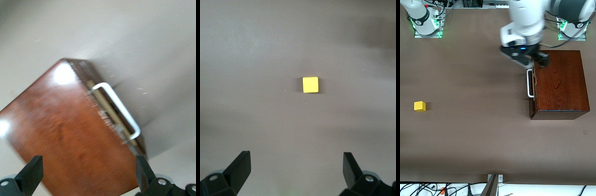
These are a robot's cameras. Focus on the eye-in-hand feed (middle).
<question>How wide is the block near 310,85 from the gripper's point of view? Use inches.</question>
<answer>~2.0 inches</answer>
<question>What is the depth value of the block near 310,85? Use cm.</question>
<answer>~51.5 centimeters</answer>
